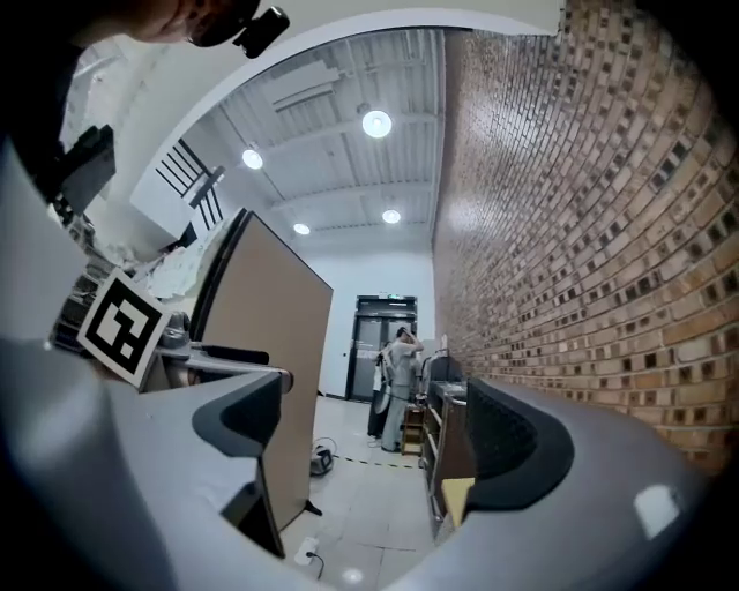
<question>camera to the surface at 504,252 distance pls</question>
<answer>1246 mm</answer>
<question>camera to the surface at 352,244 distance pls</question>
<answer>6081 mm</answer>
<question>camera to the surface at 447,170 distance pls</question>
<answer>2804 mm</answer>
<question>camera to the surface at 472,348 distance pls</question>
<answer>1897 mm</answer>
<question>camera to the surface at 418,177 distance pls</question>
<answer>4145 mm</answer>
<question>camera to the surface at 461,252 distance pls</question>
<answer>2426 mm</answer>
